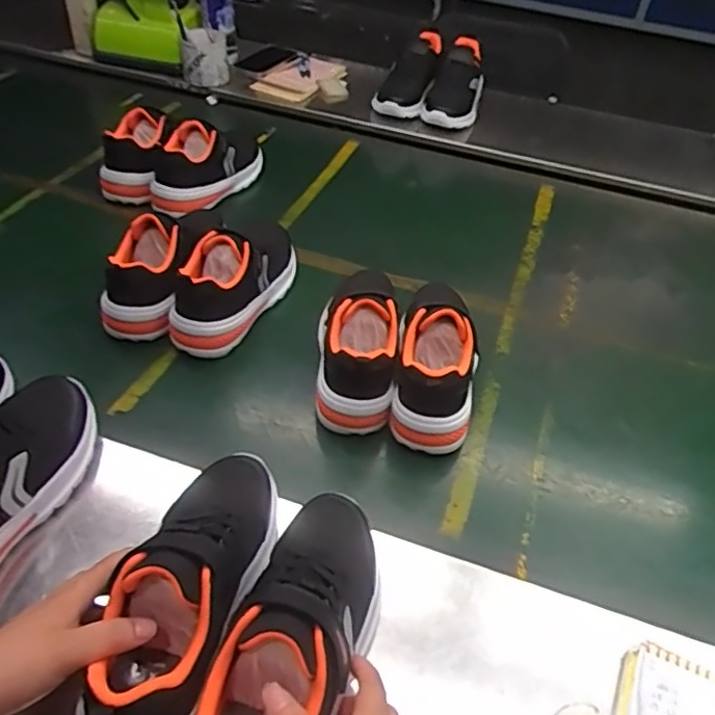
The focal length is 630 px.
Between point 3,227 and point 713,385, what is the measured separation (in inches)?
36.02

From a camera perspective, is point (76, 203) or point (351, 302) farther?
point (76, 203)

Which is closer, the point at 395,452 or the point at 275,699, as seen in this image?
the point at 275,699

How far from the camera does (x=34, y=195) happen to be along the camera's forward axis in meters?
0.866

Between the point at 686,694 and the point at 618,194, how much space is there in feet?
2.633

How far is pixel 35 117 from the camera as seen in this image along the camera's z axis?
1.026 metres

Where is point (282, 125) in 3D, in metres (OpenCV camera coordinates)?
(-0.131, -0.405, 1.092)

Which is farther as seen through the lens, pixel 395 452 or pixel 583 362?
pixel 583 362

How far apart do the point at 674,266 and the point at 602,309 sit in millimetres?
177

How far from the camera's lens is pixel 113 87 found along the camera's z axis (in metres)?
1.137

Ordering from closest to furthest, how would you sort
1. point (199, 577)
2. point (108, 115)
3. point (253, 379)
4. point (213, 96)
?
1. point (199, 577)
2. point (253, 379)
3. point (108, 115)
4. point (213, 96)

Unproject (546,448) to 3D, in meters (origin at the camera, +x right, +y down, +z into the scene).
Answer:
(0.197, 0.095, 0.652)

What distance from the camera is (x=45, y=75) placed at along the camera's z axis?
44.38 inches

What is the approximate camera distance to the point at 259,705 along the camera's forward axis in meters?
0.391

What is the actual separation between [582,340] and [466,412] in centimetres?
25.2

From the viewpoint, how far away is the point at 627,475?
2.111 feet

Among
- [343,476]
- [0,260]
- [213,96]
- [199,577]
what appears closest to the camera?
[199,577]

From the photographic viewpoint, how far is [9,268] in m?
0.784

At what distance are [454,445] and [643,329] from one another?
347 millimetres

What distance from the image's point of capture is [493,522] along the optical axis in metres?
0.579

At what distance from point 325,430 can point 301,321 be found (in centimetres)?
17.2

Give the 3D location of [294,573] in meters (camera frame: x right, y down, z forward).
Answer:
(-0.042, 0.144, 0.419)

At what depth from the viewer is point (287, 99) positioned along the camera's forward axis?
1121 mm
